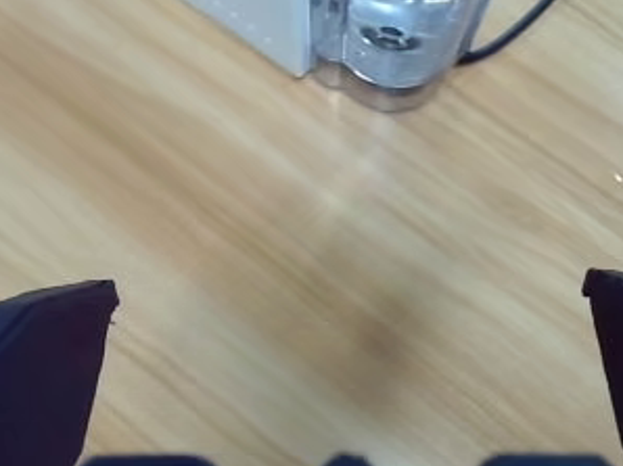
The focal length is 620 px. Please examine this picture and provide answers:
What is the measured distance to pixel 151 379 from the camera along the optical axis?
0.317 meters

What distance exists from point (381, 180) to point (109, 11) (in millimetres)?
190

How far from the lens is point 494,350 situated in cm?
31.9

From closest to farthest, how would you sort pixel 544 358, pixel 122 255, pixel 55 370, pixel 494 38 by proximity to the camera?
pixel 55 370, pixel 544 358, pixel 122 255, pixel 494 38

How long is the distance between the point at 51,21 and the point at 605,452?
15.44 inches

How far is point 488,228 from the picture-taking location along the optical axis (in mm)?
342

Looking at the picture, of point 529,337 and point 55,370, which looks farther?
point 529,337

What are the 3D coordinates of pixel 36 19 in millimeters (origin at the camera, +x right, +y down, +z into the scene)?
(-160, -123, 392)

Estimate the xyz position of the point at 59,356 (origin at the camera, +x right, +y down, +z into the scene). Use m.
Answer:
(-0.041, 0.020, 0.101)

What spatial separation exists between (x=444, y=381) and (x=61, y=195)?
0.755ft

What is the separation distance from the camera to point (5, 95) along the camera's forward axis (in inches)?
14.76

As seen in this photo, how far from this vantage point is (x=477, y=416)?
1.008 feet

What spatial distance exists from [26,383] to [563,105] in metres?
0.349

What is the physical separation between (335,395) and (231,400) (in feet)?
0.176

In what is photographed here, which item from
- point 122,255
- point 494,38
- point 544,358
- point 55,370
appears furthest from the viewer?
point 494,38

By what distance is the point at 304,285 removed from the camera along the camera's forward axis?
0.333 m

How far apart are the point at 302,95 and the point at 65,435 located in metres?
0.296

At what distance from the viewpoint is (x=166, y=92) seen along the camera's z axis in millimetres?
374

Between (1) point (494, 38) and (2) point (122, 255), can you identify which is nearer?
(2) point (122, 255)

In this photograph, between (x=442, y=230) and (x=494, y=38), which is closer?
(x=442, y=230)

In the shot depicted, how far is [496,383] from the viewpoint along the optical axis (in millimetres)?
313

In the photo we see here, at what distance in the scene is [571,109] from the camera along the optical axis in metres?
0.367

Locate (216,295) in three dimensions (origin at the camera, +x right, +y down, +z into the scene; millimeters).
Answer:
(-50, 34, 332)
